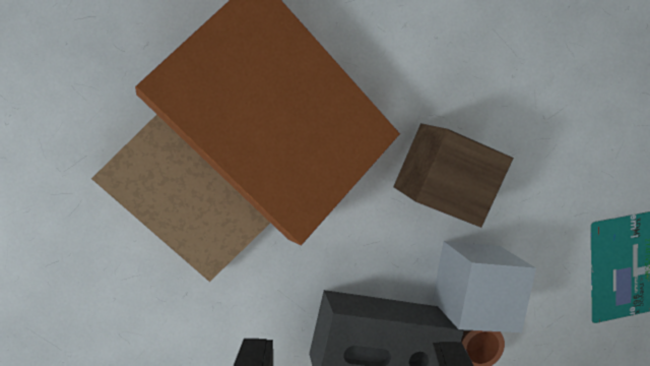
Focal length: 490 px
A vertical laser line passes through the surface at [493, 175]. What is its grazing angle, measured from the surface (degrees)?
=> 90
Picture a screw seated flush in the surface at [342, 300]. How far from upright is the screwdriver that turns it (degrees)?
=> 90
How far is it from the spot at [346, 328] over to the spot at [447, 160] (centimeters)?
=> 12.6
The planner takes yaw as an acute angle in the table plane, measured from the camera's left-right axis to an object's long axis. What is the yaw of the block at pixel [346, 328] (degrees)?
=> 13
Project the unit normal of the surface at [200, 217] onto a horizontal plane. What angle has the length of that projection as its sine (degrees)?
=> 0
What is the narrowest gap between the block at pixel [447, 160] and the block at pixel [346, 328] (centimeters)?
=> 7.4
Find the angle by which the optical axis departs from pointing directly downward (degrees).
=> 15
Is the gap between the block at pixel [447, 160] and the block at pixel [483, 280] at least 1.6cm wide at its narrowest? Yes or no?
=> Yes.
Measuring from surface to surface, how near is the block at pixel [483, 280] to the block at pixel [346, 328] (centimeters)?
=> 0.4
